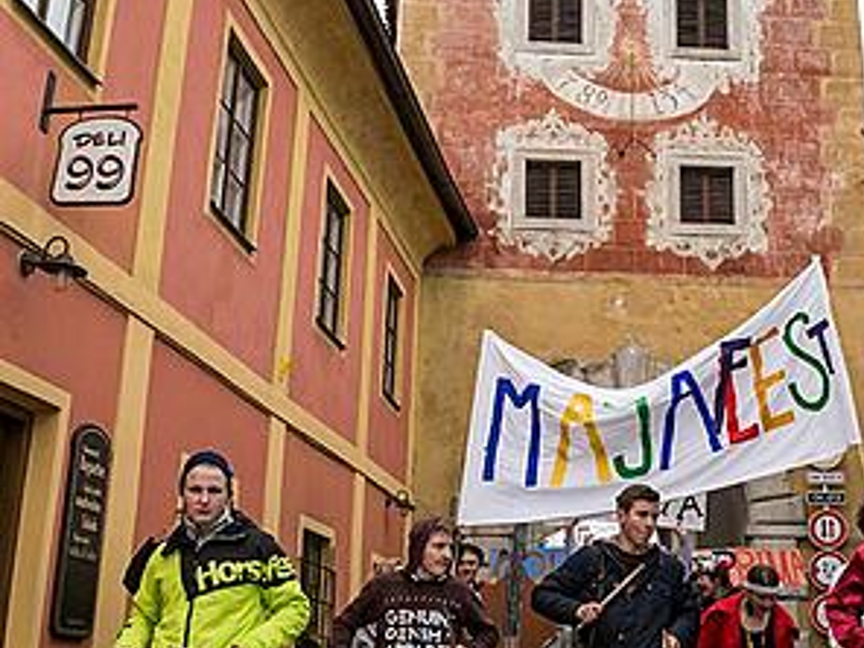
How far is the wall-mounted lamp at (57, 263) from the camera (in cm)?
806.2
